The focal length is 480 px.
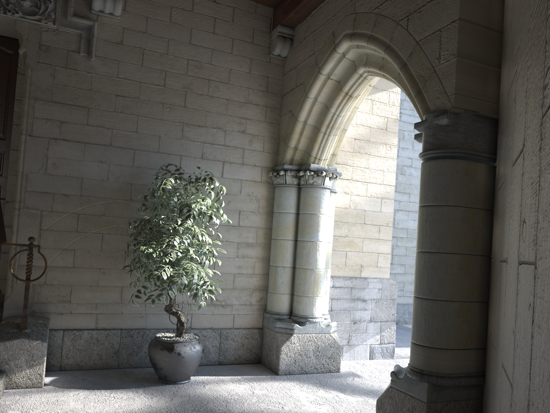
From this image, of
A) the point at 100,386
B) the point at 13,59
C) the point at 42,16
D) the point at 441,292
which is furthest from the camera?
the point at 13,59

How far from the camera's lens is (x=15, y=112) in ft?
12.4

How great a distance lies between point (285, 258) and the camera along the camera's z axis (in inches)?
160

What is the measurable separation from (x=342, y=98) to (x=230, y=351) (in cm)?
227

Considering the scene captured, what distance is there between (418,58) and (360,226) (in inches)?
87.2

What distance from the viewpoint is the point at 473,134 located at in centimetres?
237

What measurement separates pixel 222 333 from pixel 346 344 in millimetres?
1231

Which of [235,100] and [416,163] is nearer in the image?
[235,100]

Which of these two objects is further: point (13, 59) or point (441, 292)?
point (13, 59)

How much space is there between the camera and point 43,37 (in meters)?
3.51

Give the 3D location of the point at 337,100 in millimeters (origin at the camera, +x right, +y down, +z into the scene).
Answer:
(483, -998, 3701)

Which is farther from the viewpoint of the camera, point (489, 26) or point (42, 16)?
point (42, 16)

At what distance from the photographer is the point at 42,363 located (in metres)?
3.12

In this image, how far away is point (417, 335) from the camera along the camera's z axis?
7.82 feet

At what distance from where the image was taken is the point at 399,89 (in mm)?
4822

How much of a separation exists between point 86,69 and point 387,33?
2.25m

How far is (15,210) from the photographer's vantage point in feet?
11.3

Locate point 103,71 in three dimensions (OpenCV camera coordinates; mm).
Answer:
(-1327, -1212, 3679)

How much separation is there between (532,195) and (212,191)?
9.28ft

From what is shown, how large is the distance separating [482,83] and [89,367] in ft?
10.7

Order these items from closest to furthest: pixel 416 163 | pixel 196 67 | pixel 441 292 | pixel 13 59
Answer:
1. pixel 441 292
2. pixel 196 67
3. pixel 13 59
4. pixel 416 163

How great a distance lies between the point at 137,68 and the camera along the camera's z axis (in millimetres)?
3780

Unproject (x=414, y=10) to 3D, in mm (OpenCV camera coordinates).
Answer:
(779, -1218, 2659)
